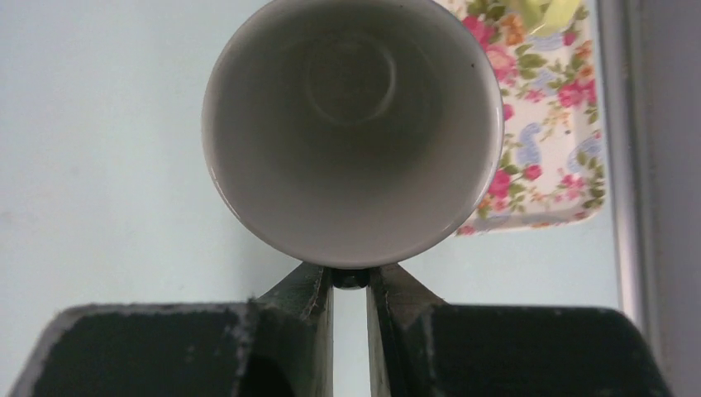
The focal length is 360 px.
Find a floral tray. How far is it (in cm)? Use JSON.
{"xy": [546, 192], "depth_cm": 28.3}
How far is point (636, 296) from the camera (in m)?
0.286
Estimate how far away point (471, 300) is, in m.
0.297
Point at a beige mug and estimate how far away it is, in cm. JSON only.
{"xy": [354, 119], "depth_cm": 13.1}
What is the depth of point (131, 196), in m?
0.324
